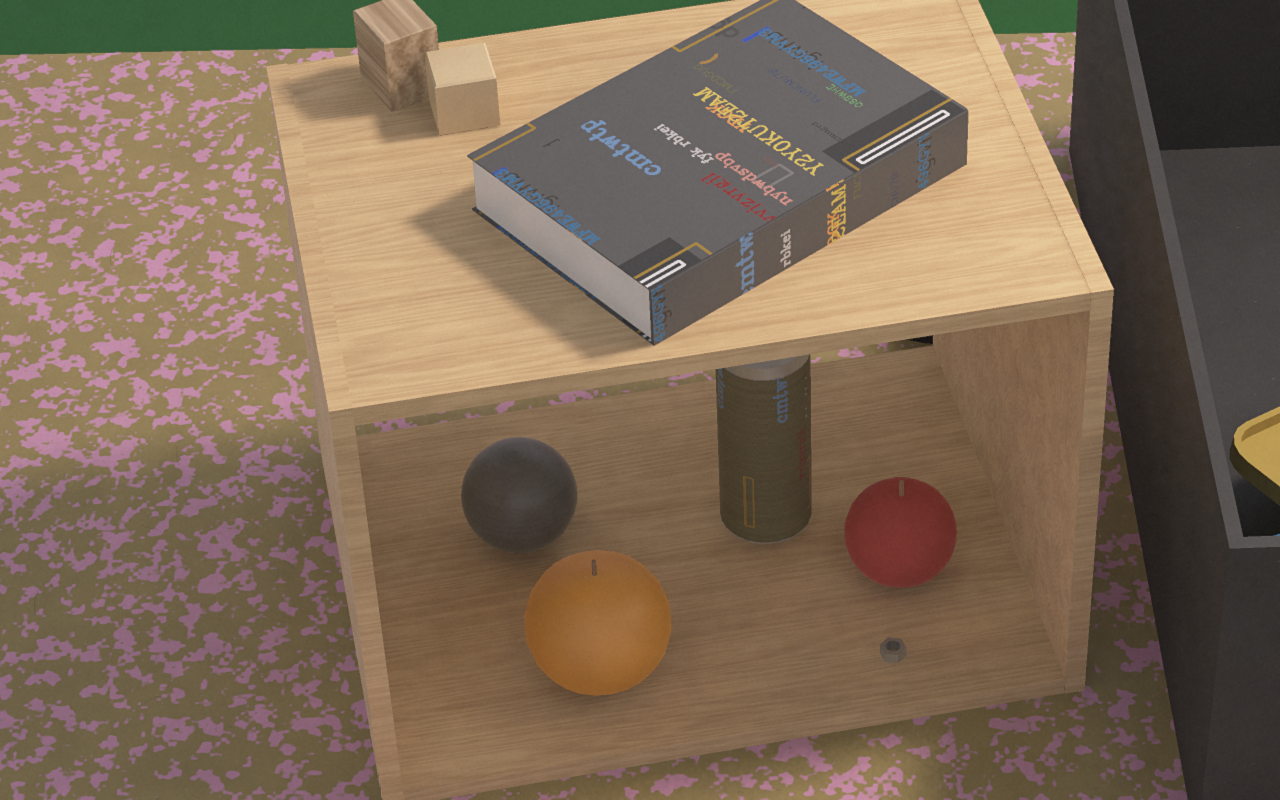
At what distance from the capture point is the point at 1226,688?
5.432ft

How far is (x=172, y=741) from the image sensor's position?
182.2 centimetres

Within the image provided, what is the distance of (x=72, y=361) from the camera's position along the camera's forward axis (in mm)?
2065

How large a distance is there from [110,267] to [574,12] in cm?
146.3

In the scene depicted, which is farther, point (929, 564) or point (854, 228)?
point (929, 564)

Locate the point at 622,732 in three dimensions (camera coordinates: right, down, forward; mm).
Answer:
(-10, 181, 1798)

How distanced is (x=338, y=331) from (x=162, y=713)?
316 mm

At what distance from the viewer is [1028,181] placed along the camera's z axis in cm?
169.8

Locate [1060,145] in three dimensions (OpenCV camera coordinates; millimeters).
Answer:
(278, -169, 2189)

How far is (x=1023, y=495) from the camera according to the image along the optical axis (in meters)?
1.846

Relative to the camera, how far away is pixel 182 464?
1990mm

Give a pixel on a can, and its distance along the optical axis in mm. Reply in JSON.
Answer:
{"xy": [765, 448], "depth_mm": 1848}

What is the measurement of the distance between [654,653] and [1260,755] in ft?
1.077

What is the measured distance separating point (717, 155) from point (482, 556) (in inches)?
13.58

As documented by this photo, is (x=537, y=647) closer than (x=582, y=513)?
Yes

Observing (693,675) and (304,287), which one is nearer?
(304,287)

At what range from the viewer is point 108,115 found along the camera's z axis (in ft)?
7.400

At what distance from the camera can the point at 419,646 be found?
185.3 centimetres
